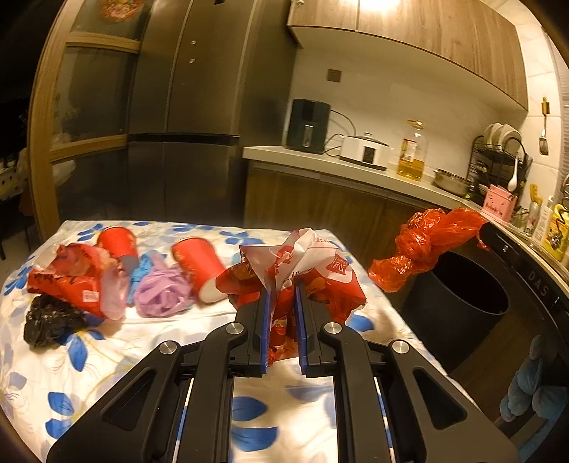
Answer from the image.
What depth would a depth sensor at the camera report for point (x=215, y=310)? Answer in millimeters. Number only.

268

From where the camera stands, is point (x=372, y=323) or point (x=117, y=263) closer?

point (x=117, y=263)

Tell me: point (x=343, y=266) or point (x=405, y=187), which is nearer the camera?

point (x=343, y=266)

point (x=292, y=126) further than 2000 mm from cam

No

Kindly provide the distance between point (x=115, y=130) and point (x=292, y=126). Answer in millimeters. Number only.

1063

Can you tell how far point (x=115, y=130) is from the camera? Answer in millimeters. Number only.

915

